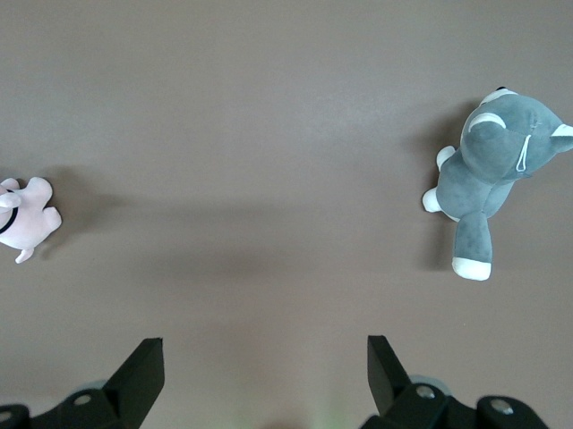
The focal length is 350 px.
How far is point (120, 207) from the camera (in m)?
0.61
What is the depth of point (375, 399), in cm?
13.8
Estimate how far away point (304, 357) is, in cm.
65.6
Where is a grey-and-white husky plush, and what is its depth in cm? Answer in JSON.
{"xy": [492, 171], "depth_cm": 46.0}
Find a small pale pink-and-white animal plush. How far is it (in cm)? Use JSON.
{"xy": [26, 219], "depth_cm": 55.2}
